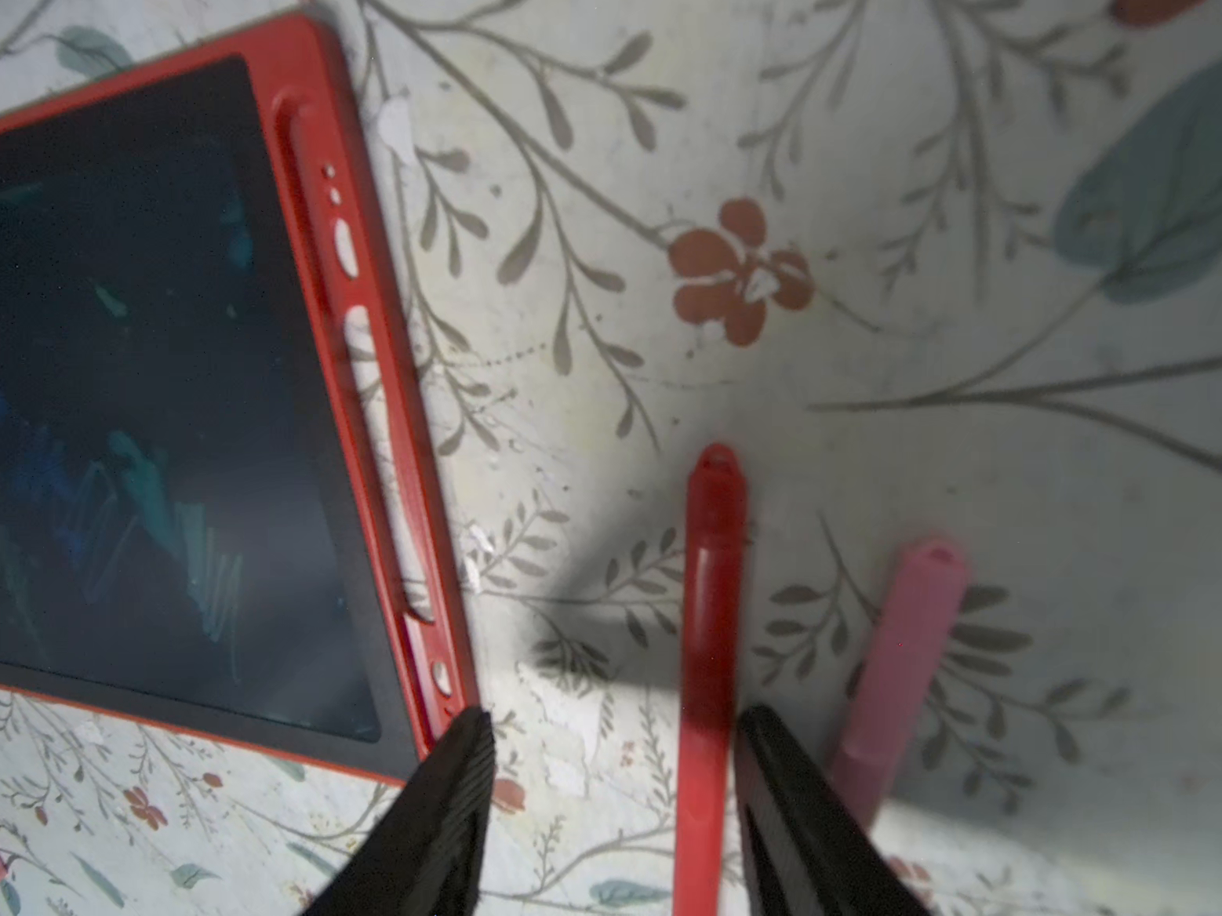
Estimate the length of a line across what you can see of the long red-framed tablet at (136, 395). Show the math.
Real span ≈ 14.4 cm
Endpoints: (70, 91), (210, 736)
Span in the image = √((210 − 70)² + (736 − 91)²) = 660 px
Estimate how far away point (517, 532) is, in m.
0.10
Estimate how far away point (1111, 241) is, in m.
0.06
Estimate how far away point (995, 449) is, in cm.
7.0
